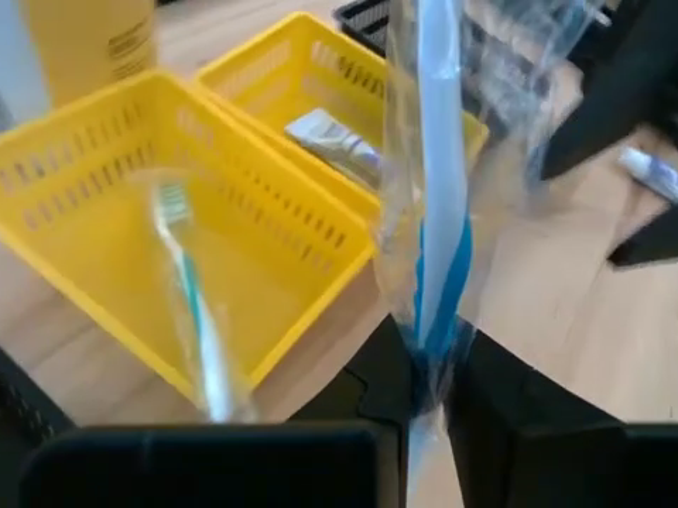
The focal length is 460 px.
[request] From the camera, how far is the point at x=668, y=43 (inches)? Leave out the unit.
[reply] 4.8
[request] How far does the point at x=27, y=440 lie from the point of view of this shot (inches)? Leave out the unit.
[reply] 7.7
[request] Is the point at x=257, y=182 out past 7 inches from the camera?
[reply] yes
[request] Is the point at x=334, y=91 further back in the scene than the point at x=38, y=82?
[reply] yes
